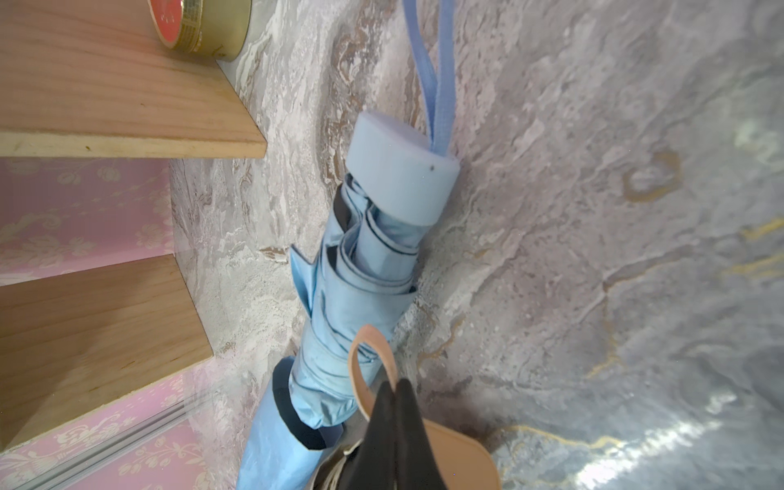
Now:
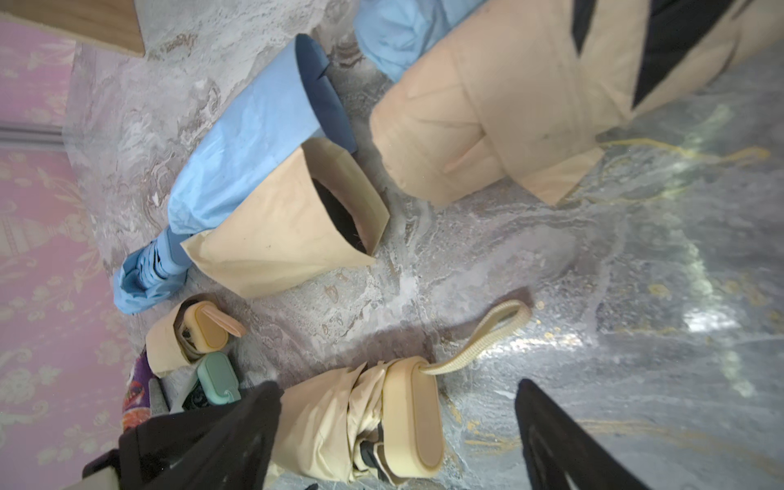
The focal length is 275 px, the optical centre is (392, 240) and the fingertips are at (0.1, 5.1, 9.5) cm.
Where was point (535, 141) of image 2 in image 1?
out of view
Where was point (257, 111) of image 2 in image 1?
[265, 433]
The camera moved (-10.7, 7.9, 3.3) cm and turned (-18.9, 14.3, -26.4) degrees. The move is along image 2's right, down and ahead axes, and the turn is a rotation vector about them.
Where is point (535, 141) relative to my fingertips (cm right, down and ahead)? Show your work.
Match in image 1: out of view, so can't triangulate
Estimated depth ≈ 9.9 cm
Right of the camera ≈ 5.1 cm
Down from the camera ≈ -3.3 cm
Offset = (right, down, depth) - fingertips = (5.1, -3.3, 9.9) - (0.1, 5.1, 9.5) = (5.0, -8.4, 0.4) cm
Between the fingers? no
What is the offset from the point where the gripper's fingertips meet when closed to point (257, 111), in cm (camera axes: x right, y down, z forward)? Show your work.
Match in image 1: (265, 433)
Lens distortion: small, but non-square pixels can throw off triangulation
Estimated depth ≈ 17.6 cm
Right of the camera ≈ -8.6 cm
Down from the camera ≈ -7.7 cm
Offset = (right, down, depth) - fingertips = (-8.6, -7.7, 17.6) - (0.1, 5.1, 9.5) = (-8.7, -12.8, 8.1) cm
Between the fingers? no
